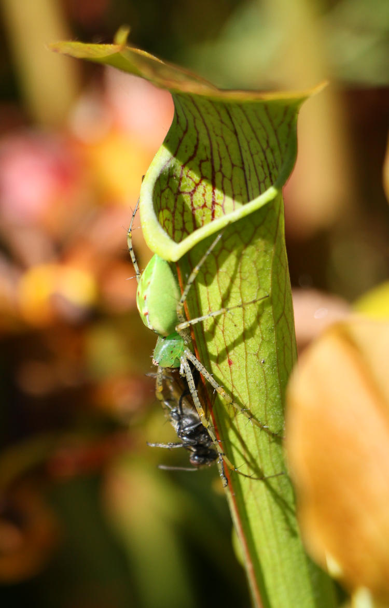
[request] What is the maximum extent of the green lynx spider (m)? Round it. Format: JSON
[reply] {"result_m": 0.04}
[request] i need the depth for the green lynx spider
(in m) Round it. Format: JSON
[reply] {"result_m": 0.14}
